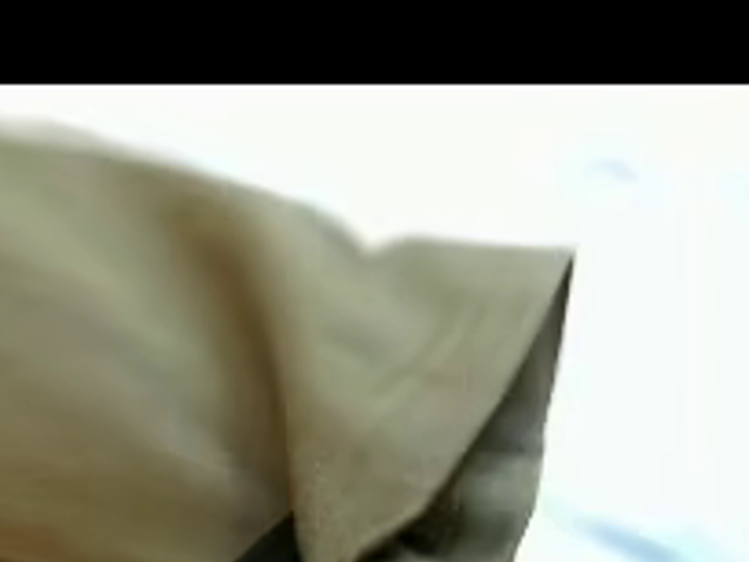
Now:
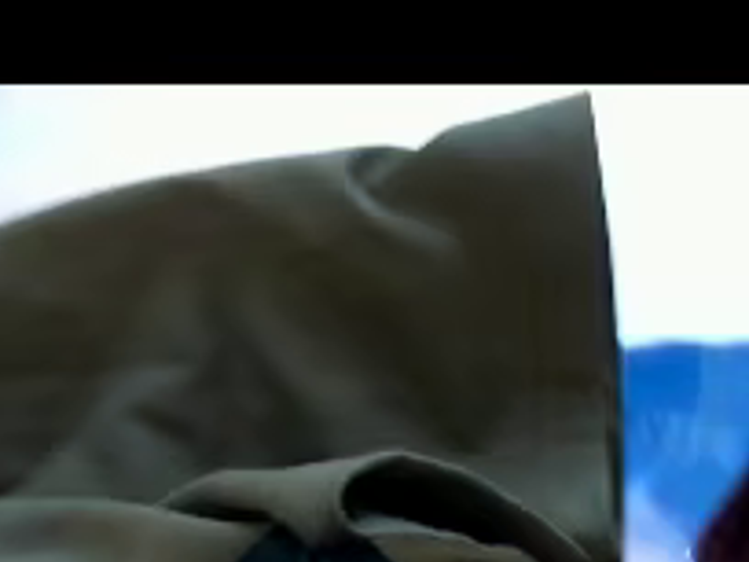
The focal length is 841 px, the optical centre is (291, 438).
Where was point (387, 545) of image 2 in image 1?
moved
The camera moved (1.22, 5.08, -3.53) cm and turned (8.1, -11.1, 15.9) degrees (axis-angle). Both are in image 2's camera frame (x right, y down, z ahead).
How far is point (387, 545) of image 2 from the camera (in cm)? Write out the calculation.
Match in image 1: it moved, so can't triangulate
Depth by eye ≈ 13.4 cm
